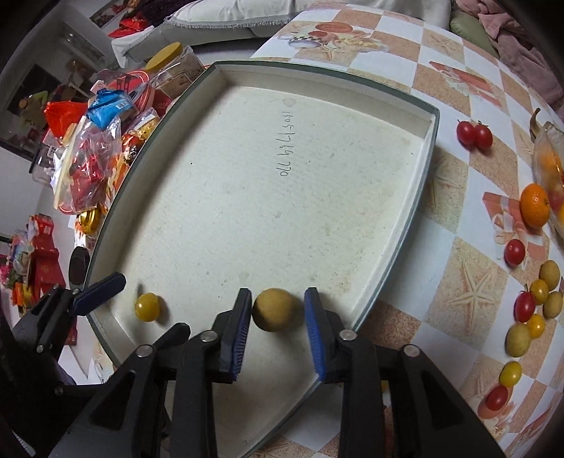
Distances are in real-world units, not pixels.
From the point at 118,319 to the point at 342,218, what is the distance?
221mm

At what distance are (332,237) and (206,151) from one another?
124mm

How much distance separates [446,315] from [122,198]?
10.26 inches

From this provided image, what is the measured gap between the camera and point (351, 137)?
134mm

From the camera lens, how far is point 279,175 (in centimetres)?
14.2

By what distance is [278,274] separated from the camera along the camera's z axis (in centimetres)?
13.0

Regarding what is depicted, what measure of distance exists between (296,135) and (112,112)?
0.548m

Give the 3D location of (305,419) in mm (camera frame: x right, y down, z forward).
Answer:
(20, 122, 110)

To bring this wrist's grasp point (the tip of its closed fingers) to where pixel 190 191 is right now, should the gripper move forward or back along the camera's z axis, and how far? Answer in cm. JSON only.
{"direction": "forward", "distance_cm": 3.2}

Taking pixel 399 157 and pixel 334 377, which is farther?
pixel 399 157

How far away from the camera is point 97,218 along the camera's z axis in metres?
0.390

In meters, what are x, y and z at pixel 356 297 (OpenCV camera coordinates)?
(0.046, 0.033, 0.116)

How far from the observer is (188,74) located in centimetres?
36.7

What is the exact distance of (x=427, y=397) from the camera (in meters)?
0.046

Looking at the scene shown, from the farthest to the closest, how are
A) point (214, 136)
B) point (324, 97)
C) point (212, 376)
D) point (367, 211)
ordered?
point (214, 136)
point (324, 97)
point (367, 211)
point (212, 376)

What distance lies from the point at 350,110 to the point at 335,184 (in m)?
0.068

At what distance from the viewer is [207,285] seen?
0.142 metres

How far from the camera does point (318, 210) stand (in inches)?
5.16

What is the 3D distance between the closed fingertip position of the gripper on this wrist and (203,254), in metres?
0.061

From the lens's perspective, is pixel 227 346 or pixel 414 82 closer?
pixel 227 346

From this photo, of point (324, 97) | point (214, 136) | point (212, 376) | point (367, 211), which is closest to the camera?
point (212, 376)

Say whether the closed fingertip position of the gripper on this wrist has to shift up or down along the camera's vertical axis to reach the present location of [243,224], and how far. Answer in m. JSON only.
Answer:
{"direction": "up", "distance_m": 0.047}

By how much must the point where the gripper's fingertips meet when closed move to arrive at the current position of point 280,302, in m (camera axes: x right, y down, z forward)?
(0.001, -0.005, -0.021)

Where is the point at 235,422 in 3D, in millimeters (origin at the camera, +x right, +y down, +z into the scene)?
(-31, 137, 118)

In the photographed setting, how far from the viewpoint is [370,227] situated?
0.121 metres

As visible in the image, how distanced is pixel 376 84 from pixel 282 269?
14.5 centimetres

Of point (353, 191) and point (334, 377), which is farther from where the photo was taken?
point (353, 191)
